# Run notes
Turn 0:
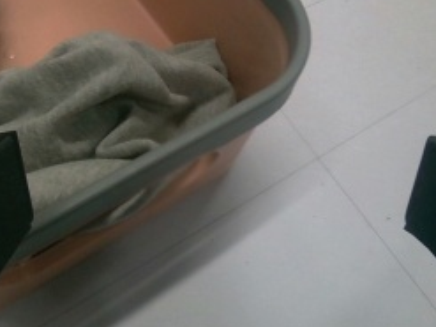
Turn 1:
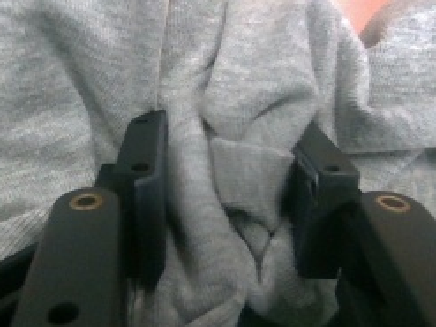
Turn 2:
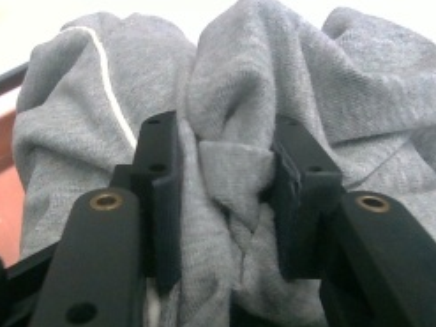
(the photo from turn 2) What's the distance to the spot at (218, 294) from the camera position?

Around 8.6 cm.

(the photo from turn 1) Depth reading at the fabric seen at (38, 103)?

Around 9.4 cm.

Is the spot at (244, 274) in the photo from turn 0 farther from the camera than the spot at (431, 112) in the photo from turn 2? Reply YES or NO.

YES.

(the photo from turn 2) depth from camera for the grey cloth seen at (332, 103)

Around 12.0 cm.

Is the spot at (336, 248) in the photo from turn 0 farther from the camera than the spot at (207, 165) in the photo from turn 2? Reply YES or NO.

YES.

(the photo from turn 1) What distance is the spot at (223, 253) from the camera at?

Around 9.1 cm.

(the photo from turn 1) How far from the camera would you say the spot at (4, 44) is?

Around 8.9 cm.

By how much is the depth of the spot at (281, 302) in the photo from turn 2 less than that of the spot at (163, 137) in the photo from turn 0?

7.6 cm.

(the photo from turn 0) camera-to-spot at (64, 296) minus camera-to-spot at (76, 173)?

Around 4.8 cm.

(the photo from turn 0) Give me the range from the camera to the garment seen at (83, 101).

Around 13.1 cm.

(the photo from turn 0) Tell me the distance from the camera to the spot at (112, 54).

Around 13.7 cm.

